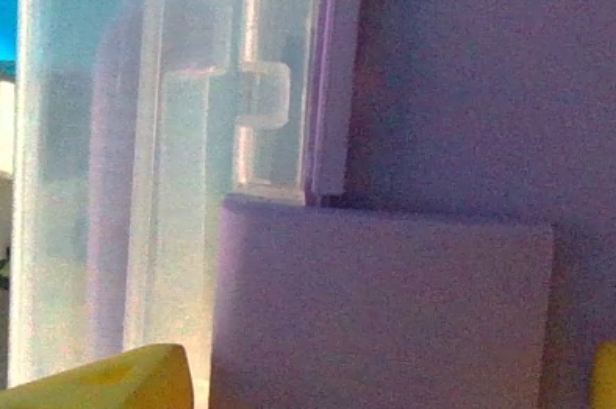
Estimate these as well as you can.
Q: fingertip offset to the purple latch in gripper frame? Reply in plain English.
Answer:
The purple latch is 0.2 cm left, 0.8 cm up and 0.5 cm back.
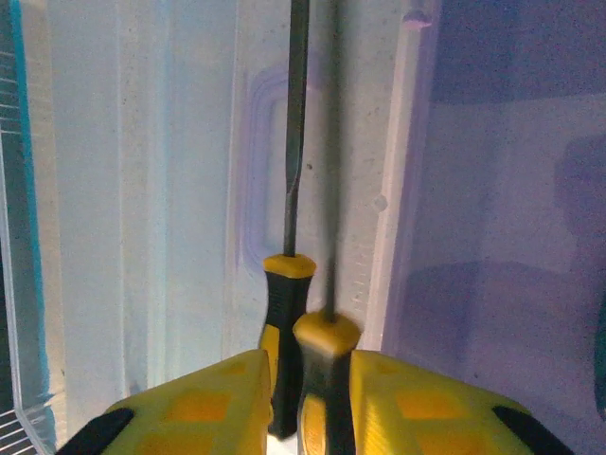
Q: fingertip offset to the blurred black-yellow screwdriver at 327,380 in gripper frame? Reply in plain English.
Answer:
The blurred black-yellow screwdriver at 327,380 is 0.5 cm right, 0.5 cm down and 0.1 cm forward.
